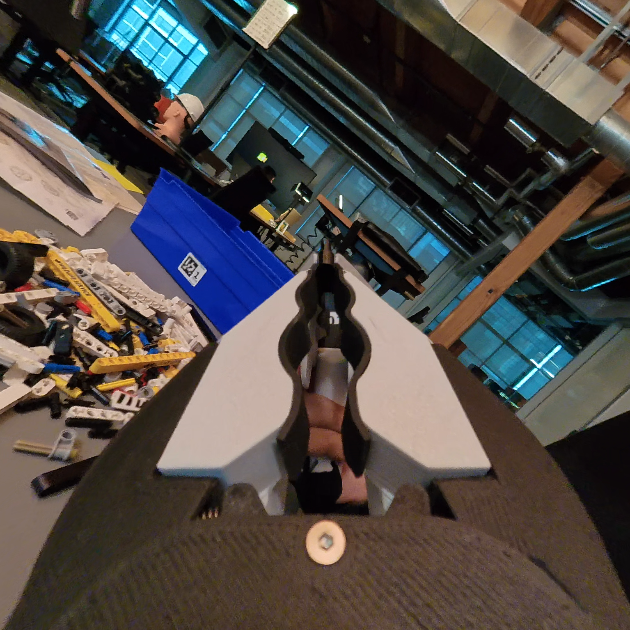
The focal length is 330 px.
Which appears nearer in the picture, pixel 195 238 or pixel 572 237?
pixel 195 238

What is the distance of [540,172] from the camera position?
337.3cm

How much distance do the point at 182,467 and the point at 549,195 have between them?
442.6 cm

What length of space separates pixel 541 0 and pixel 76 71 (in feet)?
9.815

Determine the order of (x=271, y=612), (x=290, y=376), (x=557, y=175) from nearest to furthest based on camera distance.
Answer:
(x=271, y=612)
(x=290, y=376)
(x=557, y=175)

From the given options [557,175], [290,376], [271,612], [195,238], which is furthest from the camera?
[557,175]

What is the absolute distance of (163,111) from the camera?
2618mm

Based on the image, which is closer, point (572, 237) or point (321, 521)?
point (321, 521)

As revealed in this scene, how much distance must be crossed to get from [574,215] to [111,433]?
3.261 meters

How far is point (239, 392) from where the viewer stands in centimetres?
8.2

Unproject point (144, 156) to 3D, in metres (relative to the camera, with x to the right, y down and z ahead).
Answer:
(-1.249, -1.161, 2.528)

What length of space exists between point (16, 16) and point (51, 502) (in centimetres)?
514.4

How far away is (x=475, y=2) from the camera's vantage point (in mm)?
2178

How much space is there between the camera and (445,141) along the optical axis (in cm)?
432.2

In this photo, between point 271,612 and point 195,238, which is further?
point 195,238

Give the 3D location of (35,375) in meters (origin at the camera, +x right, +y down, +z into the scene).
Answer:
(-0.165, 0.036, 0.205)

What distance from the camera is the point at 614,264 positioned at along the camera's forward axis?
292.2cm

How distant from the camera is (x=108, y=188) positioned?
0.592 m

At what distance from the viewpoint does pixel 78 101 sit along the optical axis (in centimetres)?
449.0

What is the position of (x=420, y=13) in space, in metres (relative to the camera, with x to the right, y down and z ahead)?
(0.777, -2.176, 2.377)

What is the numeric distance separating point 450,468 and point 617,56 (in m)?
3.745

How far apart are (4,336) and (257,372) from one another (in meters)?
0.199

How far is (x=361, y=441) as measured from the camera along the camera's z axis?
71 mm
